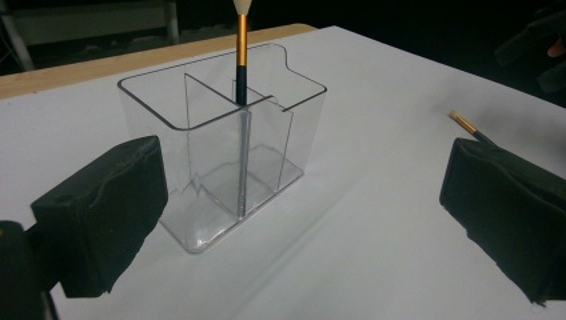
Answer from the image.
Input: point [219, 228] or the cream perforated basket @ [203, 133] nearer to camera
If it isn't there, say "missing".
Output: missing
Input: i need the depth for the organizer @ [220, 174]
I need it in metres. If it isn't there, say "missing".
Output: 0.169 m.
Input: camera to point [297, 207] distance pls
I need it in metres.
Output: 0.243 m.
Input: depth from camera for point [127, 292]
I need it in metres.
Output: 0.173 m.
